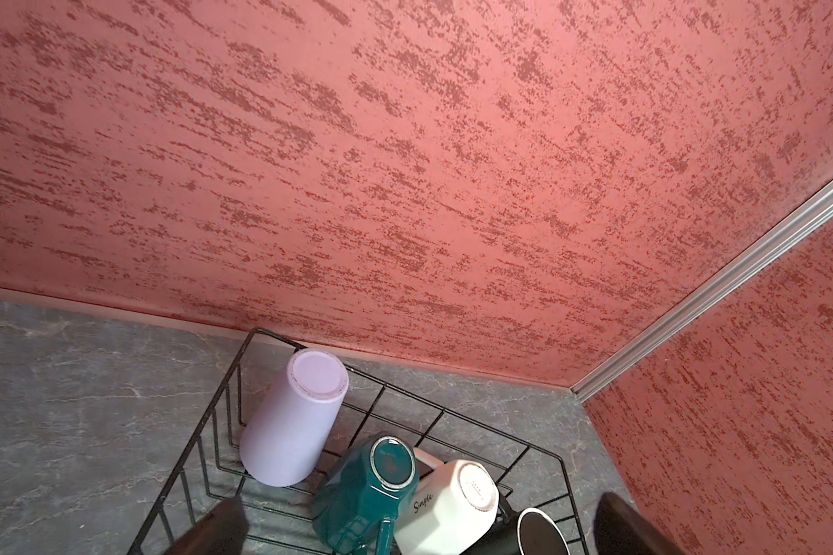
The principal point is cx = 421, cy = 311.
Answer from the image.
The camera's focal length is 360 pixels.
What is the camera-relative position of the teal cup, in cm, with the axes x right, y up, z backward? [-4.1, -13.9, -31.5]
from the fingertips to the lavender tumbler, what's the x, y, z offset in cm? axes are x right, y up, z backward. [-12.1, -4.9, -23.5]
